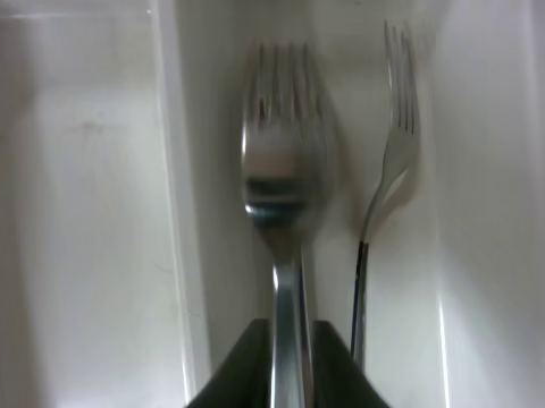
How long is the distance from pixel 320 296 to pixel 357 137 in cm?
6.5

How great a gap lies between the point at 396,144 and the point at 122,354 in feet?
0.456

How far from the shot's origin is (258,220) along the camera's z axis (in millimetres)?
132

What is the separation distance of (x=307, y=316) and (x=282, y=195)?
5.2cm

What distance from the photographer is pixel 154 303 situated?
0.149m

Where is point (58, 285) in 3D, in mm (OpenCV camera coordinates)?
(-84, 32, 147)

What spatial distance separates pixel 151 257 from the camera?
0.148m

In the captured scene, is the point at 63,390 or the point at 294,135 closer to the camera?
the point at 294,135

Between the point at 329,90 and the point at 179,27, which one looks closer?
the point at 179,27

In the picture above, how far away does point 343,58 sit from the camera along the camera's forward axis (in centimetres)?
14.2

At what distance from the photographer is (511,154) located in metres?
0.113

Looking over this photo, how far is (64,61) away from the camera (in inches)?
5.68

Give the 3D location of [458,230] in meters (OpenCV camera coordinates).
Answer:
(0.070, 0.010, 0.135)

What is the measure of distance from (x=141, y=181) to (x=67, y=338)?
6.8 cm

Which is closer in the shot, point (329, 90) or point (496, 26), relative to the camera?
point (496, 26)

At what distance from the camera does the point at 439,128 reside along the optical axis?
14.0cm

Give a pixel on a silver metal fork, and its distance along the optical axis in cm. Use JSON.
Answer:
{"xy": [282, 169], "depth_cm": 12.6}

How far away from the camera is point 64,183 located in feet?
0.482
